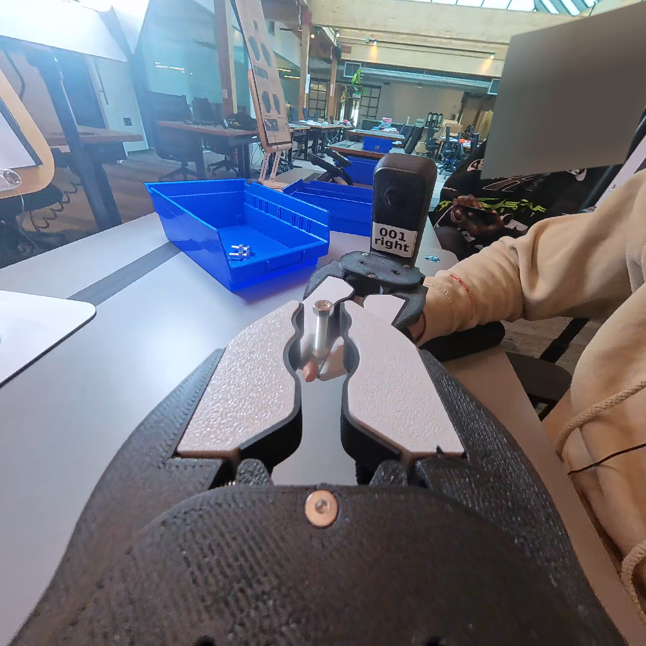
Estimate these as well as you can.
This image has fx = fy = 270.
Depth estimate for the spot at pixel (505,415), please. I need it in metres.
Roughly 0.293 metres from the viewpoint.

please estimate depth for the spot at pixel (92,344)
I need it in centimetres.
It's 31.2 centimetres away.

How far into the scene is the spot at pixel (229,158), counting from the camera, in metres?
4.356 metres or so.

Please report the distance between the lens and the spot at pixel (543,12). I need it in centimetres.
It's roughly 463.9 centimetres from the lens.

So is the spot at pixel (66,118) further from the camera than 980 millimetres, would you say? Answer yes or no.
No.

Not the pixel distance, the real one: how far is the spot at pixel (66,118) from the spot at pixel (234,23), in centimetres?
Close to 620.6 centimetres.

